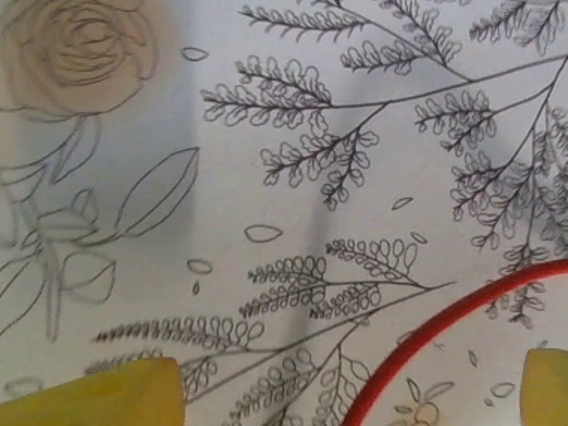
Question: Please tell me the depth of the point at (33, 278) as seen from the camera.
Answer: around 10.5 centimeters

Question: what's the real distance the point at (281, 346) to the point at (302, 423)
Answer: around 1.5 centimeters

Question: What's the straight distance from the point at (474, 299) over to the point at (41, 317)?
Answer: around 8.3 centimeters

Question: please estimate depth for the point at (141, 286)
Answer: around 10.8 centimeters

Question: distance from camera to the point at (302, 423)?
Answer: around 11.3 centimeters

Question: How far does the point at (281, 346) lie from the point of view of this shot?
Answer: around 11.3 centimeters

Question: how far away is the point at (41, 317) from the camera in this shot
Answer: around 10.5 centimeters

